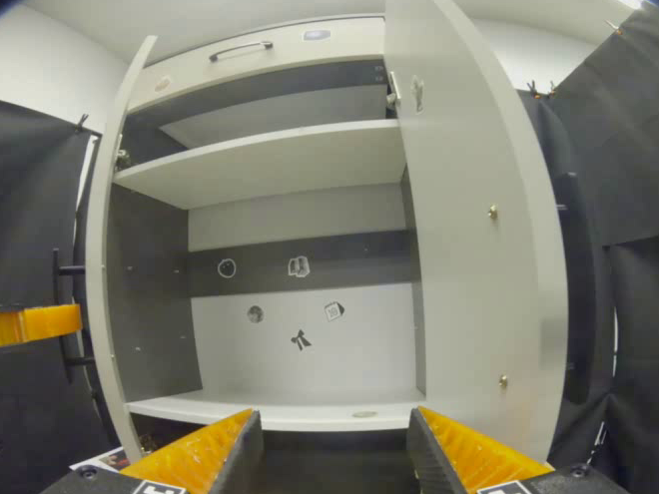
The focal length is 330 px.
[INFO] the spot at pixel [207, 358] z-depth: 647 mm
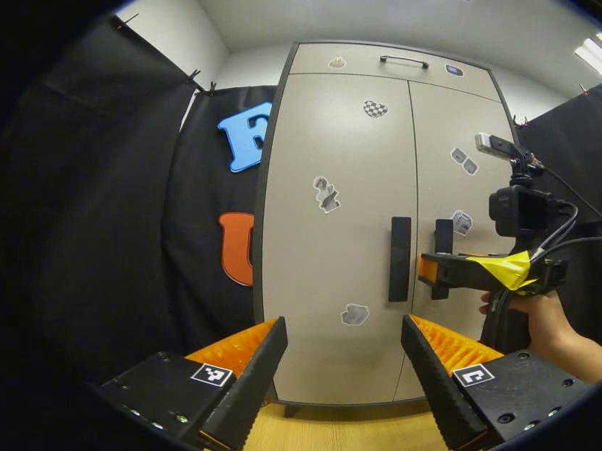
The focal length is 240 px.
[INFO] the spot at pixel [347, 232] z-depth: 341 mm
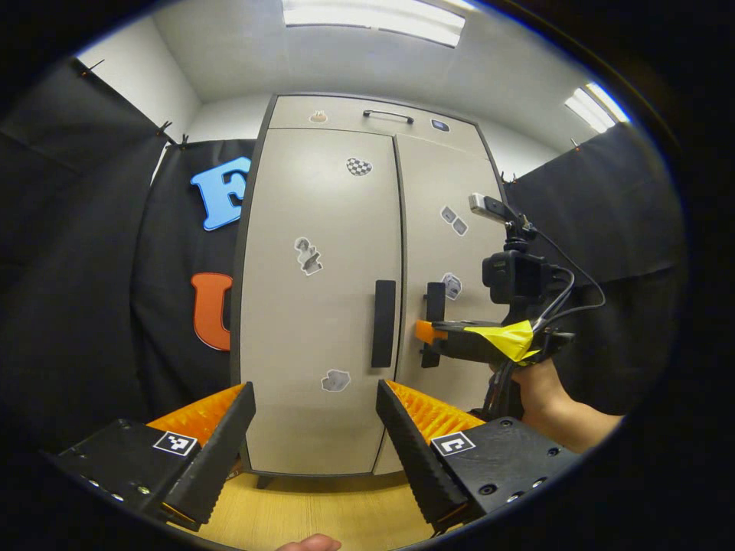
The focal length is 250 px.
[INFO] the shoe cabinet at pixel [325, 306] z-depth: 349 mm
